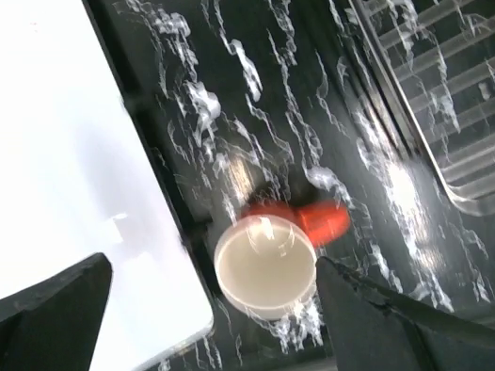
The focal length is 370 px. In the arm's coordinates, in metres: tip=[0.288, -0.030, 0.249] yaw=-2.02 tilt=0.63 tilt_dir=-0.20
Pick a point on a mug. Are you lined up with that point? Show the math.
Mug: pixel (265, 254)
Spot straight below the gripper: (258, 172)
Offset right in the picture: about 0.014 m
Offset up in the picture: about -0.053 m
Picture right, in the arm's axes = (cos(yaw), sin(yaw)) = (cos(-2.02), sin(-2.02)) = (-0.434, -0.901)
Picture up, in the arm's axes = (-sin(yaw), cos(yaw)) = (0.901, -0.434)
Move = offset right * picture right + offset up * picture up = 0.014 * (-0.434, -0.901) + (-0.053) * (0.901, -0.434) = (-0.054, 0.010) m
Target = tip + move = (0.288, -0.030) + (-0.054, 0.010) = (0.234, -0.020) m
Distance to move = sqrt((-0.054)^2 + 0.010^2) = 0.055 m
Lined up (within 0.02 m)? 0.055 >= 0.02, so no
